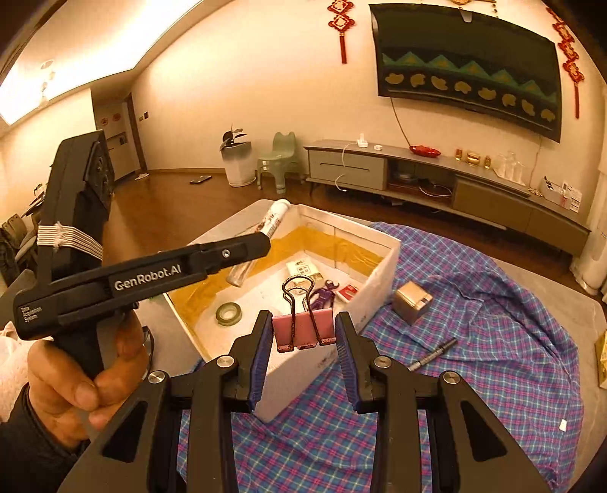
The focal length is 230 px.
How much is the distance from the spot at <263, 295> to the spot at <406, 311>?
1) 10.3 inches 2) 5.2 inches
1)

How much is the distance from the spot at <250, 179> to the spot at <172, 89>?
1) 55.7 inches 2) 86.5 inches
2)

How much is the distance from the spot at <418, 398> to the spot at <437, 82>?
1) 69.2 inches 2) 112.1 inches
1)

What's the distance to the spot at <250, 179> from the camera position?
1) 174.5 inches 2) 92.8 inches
2)

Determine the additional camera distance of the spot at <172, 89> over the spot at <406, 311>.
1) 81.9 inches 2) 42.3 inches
1)

